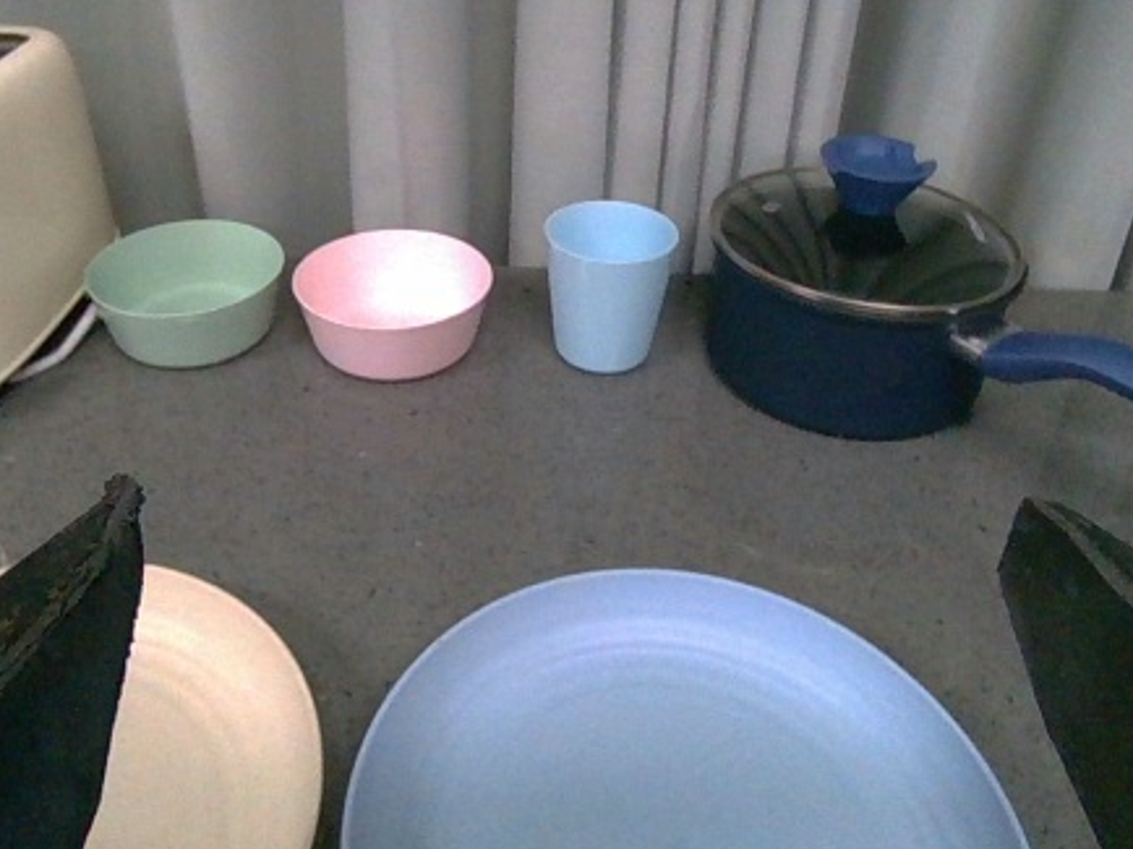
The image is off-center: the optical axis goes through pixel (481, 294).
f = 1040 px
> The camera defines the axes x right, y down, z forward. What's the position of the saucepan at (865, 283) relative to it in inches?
7.7, -0.2, 20.9
